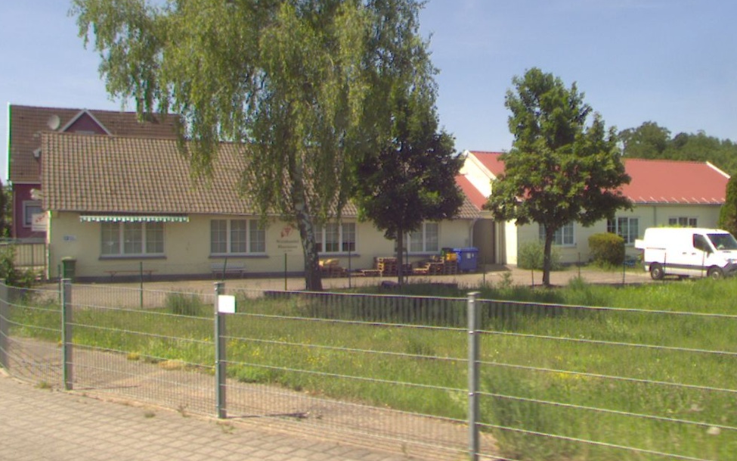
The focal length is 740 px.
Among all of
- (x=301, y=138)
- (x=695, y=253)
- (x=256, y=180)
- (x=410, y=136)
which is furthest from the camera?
(x=695, y=253)

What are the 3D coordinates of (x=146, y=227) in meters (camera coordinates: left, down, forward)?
(9.72, -0.13, 33.36)

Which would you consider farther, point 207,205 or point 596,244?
point 596,244

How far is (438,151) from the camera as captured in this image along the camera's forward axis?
2717cm

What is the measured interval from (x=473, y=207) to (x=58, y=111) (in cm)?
3308

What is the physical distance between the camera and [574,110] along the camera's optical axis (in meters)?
28.0

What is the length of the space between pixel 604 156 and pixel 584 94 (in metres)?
2.99

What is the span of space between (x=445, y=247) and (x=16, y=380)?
31177 mm

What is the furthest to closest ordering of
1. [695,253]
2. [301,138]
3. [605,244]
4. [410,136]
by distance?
[605,244] > [695,253] > [410,136] > [301,138]

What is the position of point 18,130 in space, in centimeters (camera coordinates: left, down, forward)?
(2436, -671, 5353)

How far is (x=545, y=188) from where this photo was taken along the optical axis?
26369mm

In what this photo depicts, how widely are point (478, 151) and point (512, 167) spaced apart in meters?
19.3

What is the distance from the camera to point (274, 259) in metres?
35.4

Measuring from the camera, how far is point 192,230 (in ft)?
111

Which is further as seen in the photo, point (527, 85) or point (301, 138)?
point (527, 85)

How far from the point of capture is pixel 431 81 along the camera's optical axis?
1769 cm

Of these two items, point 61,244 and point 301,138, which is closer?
point 301,138

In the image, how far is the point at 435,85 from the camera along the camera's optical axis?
17668 mm

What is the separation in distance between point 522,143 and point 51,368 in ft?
70.4

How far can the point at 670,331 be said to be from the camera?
16.6 m

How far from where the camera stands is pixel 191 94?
1759 centimetres

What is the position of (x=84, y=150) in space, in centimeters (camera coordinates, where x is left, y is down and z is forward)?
(1328, -362, 3572)

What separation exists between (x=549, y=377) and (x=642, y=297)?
1523cm
